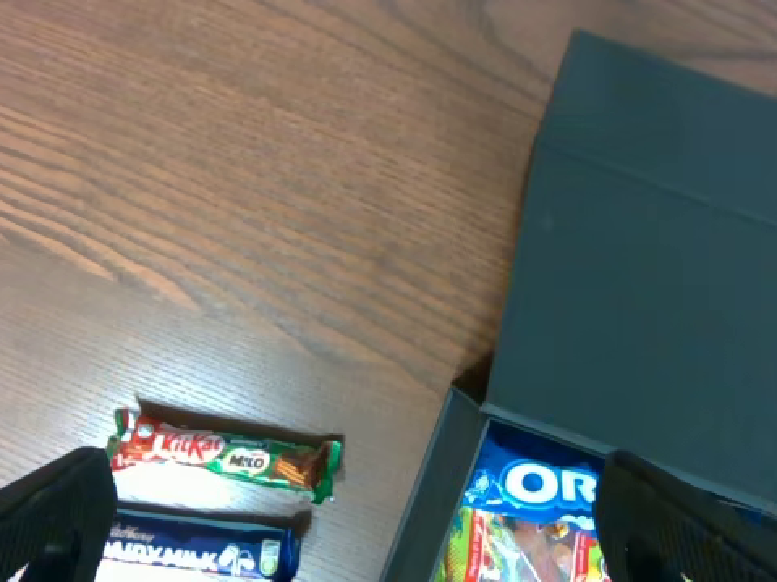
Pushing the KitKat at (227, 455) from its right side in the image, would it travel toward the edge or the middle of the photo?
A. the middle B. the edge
B
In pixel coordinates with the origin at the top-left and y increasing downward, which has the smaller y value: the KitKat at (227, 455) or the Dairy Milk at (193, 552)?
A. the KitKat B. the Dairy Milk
A
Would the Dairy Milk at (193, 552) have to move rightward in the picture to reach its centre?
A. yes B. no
A
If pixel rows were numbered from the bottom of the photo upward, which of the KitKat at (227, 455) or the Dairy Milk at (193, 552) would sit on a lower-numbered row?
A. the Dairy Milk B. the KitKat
A
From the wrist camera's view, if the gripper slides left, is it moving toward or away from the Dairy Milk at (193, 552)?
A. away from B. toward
B
